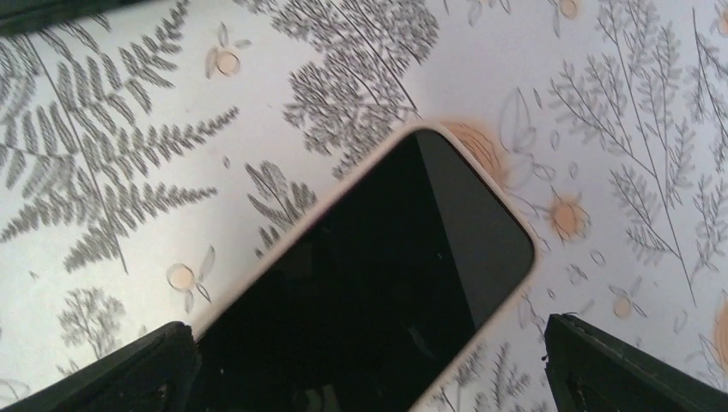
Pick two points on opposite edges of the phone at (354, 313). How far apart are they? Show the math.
True span ≈ 6.8 cm
Edge pixels: (289, 247), (428, 387)
Span in pixels = √((428 - 289)² + (387 - 247)²) = 197 px
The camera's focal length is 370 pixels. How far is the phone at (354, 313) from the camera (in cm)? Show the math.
Distance = focal length · true span / span in pixels = 370 · 6.8 / 197 = 12.8 cm
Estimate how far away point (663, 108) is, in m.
0.166
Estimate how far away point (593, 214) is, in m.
0.157
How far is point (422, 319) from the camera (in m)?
0.126
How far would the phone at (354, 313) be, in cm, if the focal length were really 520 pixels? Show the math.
Distance = focal length · true span / span in pixels = 520 · 6.8 / 197 = 17.9 cm
